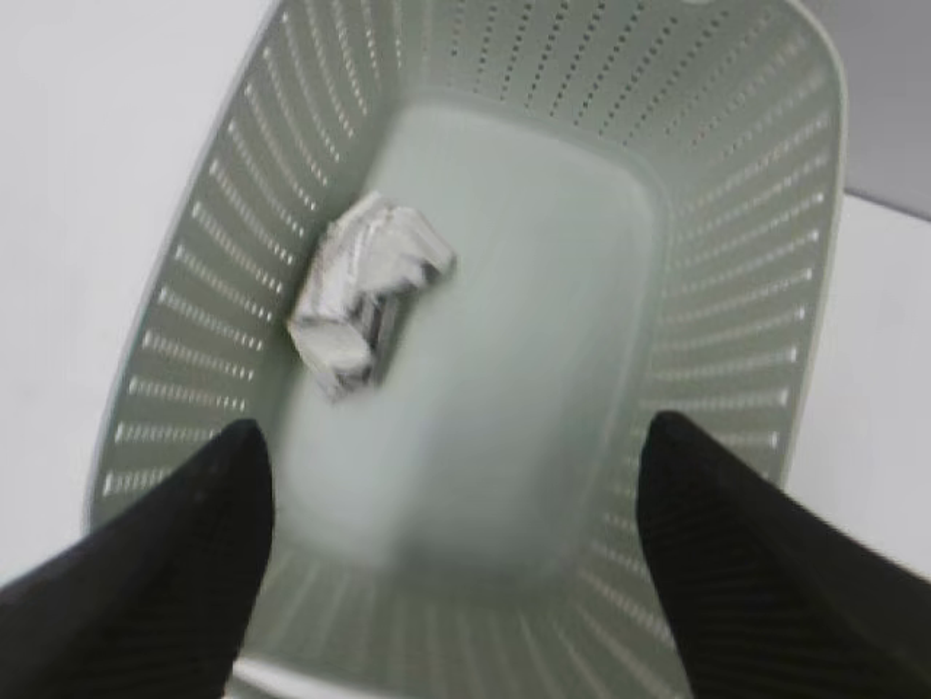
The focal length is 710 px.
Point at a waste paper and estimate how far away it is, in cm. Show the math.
Location: (365, 291)
Edges: (310, 371), (415, 210)
Apparent size = sqrt((415 - 310)**2 + (371 - 210)**2) = 192 px
Real size ~ 6.6 cm
Distance from the camera = focal length * real size / apparent size = 710 * 6.6 / 192 = 24.4 cm
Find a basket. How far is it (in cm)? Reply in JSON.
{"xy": [728, 379], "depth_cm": 19.9}
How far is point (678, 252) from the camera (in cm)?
25.3
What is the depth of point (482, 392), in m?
0.247
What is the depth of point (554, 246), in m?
0.258
